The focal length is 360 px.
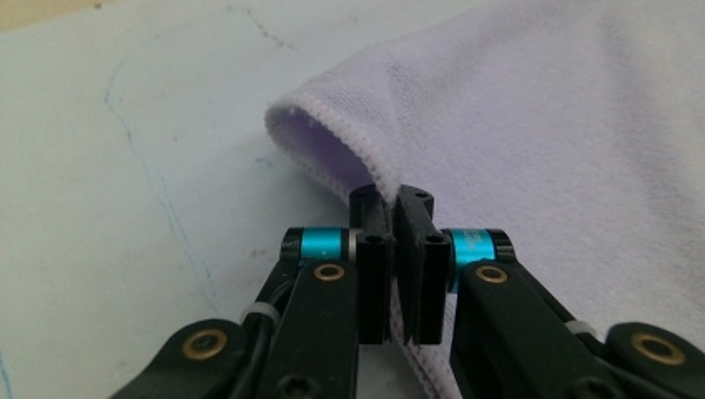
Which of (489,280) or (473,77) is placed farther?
(473,77)

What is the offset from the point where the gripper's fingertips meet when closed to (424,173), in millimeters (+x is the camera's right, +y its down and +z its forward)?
(15, -16, 11)

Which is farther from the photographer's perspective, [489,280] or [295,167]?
[295,167]

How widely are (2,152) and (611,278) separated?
214 millimetres

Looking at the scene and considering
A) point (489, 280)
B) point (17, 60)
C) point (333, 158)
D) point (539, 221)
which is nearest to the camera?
point (489, 280)

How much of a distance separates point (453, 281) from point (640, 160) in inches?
4.56

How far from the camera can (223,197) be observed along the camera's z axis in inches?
4.90

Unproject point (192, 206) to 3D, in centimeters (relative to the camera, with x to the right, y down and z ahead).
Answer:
(-5.4, 0.2, 12.2)

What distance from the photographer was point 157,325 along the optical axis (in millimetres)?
104

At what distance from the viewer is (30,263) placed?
0.110 meters

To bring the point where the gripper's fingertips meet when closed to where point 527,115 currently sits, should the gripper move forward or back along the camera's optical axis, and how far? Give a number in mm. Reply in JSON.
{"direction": "forward", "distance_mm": 35}

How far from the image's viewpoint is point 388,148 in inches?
3.93

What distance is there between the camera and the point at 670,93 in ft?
0.519

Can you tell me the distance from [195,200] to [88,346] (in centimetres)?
5.1

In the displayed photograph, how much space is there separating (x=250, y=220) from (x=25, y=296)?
0.221 ft

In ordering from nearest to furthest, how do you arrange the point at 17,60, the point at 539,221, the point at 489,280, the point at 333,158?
the point at 489,280, the point at 333,158, the point at 539,221, the point at 17,60

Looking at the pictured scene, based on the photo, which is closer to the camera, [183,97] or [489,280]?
[489,280]

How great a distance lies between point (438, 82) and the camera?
0.143m

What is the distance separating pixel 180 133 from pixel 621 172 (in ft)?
0.555

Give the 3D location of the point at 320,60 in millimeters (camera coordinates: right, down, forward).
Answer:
(-14, -61, 158)

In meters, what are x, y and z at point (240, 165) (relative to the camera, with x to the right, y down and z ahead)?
(-0.041, -0.012, 0.131)

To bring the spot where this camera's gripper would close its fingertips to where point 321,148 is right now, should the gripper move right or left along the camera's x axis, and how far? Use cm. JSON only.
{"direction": "left", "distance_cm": 1.9}

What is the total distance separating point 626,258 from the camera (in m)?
0.122

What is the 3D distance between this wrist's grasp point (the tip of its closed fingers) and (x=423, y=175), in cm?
2.2

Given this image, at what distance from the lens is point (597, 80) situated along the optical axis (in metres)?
0.158

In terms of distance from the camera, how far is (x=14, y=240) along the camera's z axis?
0.113 m

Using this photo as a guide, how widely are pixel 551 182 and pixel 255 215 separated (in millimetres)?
109
